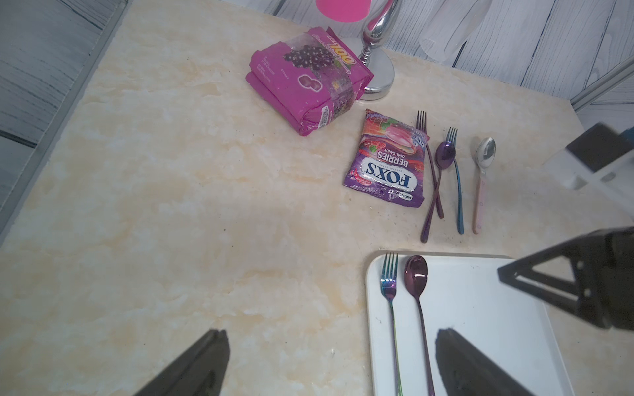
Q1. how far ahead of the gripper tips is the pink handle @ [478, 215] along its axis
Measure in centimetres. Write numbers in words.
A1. twenty-eight centimetres

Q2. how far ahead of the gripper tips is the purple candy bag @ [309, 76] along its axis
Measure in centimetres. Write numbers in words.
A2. thirty-one centimetres

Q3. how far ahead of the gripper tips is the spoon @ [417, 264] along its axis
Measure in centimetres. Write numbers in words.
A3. eighteen centimetres

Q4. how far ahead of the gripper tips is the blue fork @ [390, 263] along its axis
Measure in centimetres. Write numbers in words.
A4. eighteen centimetres

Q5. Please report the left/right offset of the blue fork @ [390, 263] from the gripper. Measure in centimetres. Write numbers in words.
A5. ten centimetres right

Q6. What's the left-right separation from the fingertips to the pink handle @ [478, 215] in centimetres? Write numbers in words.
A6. twenty-eight centimetres right

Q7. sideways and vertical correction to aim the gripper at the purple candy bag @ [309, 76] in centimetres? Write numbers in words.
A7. two centimetres left; ten centimetres up

